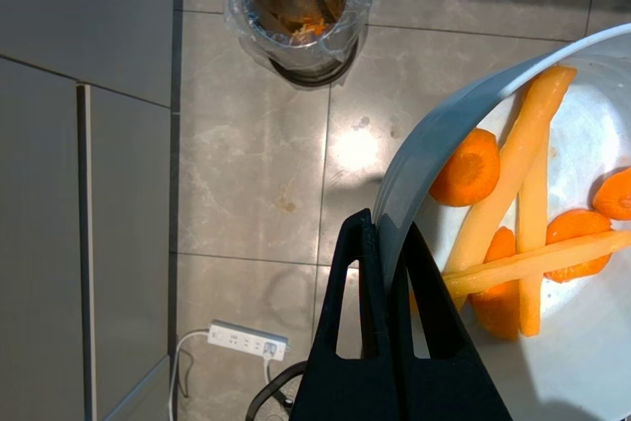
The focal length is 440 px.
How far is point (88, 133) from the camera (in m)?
0.686
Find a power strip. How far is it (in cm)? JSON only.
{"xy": [231, 336], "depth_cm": 115.9}
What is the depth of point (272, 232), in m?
1.137
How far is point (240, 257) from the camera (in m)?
1.151
